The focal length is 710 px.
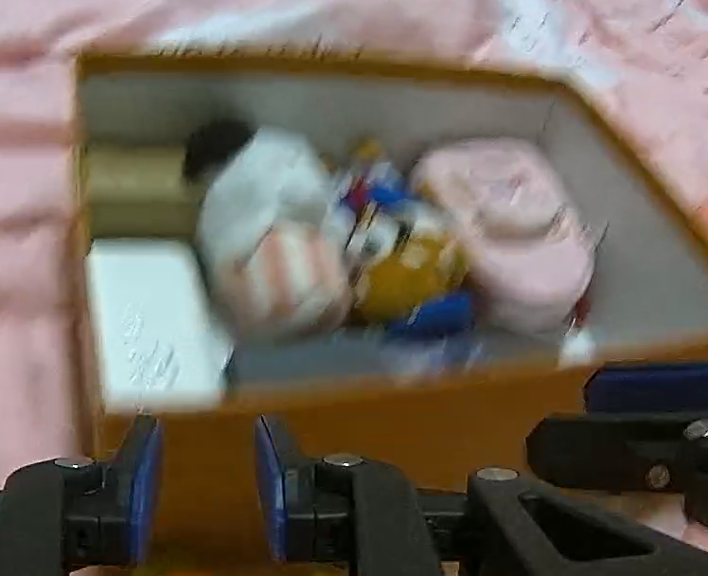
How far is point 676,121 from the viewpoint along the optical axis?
646 mm

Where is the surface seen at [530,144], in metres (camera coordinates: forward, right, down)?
(0.455, 0.120, -0.093)

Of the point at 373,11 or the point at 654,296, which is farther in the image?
the point at 373,11

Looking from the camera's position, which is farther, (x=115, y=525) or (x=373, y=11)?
(x=373, y=11)

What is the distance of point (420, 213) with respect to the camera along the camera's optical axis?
1.242ft

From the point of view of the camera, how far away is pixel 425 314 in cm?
34.5

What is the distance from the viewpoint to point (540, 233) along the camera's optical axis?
0.397 metres

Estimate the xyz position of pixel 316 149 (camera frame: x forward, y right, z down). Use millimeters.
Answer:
(401, -21, -79)

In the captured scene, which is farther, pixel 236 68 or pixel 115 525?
pixel 236 68

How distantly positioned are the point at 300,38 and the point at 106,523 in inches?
19.21

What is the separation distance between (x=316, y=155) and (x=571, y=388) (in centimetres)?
22.2

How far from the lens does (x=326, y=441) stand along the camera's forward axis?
214 mm

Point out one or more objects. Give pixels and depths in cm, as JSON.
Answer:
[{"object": "orange box", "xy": [401, 437], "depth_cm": 22.5}]

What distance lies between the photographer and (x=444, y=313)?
0.348 metres

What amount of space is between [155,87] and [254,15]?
216 millimetres

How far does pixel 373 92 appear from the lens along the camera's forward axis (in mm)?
390

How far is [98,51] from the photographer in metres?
0.317

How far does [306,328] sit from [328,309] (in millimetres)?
14
